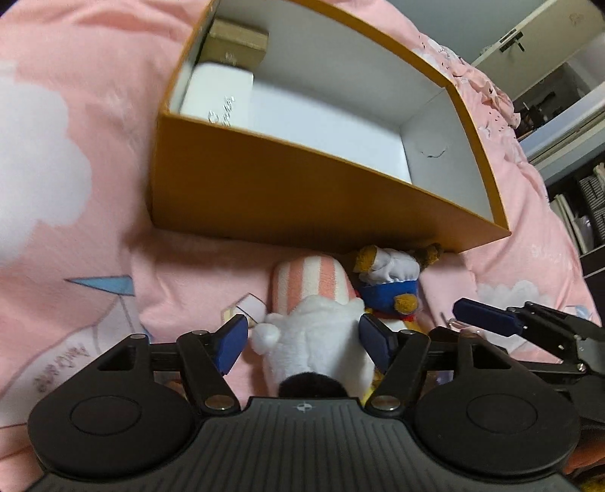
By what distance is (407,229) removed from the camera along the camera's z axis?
195mm

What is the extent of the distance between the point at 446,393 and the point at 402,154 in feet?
1.128

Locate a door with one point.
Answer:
[529,34]

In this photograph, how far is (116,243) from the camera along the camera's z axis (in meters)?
0.103

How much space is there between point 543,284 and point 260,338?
33.0 centimetres

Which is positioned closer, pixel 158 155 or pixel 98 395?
pixel 98 395

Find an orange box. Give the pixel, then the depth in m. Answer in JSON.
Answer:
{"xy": [287, 197], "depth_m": 0.146}

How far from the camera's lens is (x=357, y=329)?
13.6 cm

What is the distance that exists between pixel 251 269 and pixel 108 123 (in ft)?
0.429

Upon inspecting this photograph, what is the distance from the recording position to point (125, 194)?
0.368ft

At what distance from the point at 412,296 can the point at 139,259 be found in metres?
0.174

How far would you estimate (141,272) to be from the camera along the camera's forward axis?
13.1cm

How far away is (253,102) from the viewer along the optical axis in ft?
0.800

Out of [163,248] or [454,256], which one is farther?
[454,256]

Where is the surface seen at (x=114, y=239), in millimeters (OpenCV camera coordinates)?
(-82, -5, 102)

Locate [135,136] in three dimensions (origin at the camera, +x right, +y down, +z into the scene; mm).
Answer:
(-87, -60, 119)

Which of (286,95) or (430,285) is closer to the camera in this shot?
(430,285)

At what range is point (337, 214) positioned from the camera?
0.168m

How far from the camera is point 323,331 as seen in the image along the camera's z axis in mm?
130
